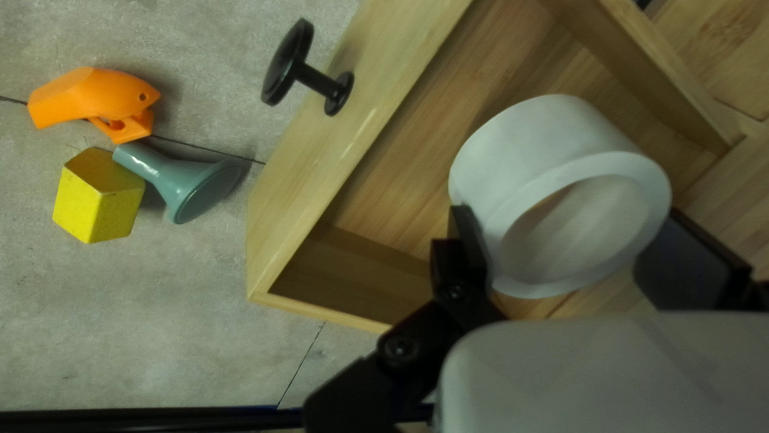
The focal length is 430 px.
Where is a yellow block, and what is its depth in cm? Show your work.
Location: (91, 200)
Edge pixels: (83, 242), (112, 154)
Size in pixels = sqrt((112 - 83)^2 + (242 - 154)^2) = 93 px
Real size ≈ 5.4 cm
Distance = focal length * real size / size in pixels = 430 * 5.4 / 93 = 25.0 cm
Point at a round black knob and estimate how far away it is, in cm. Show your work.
Location: (288, 65)
Edge pixels: (274, 55), (350, 93)
Size in pixels = sqrt((350 - 274)^2 + (93 - 55)^2) = 85 px
Real size ≈ 2.7 cm
Distance = focal length * real size / size in pixels = 430 * 2.7 / 85 = 13.7 cm
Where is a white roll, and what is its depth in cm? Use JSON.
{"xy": [525, 173], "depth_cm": 13.3}
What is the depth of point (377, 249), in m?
0.239
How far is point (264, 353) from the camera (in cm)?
42.7
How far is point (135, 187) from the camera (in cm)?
24.8
